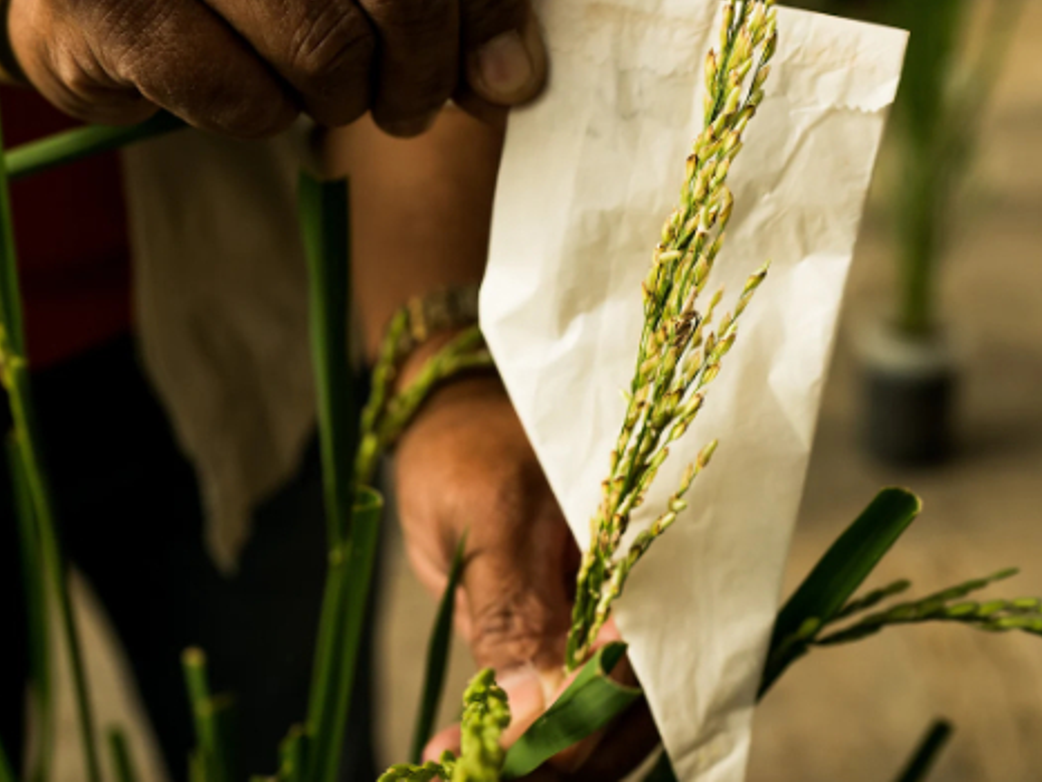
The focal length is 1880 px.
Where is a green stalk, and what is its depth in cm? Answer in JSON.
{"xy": [332, 340], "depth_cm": 53.3}
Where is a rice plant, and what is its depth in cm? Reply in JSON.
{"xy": [680, 309], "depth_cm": 43.9}
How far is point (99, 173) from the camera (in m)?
0.79
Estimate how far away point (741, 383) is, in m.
0.48
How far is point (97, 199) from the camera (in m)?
0.79
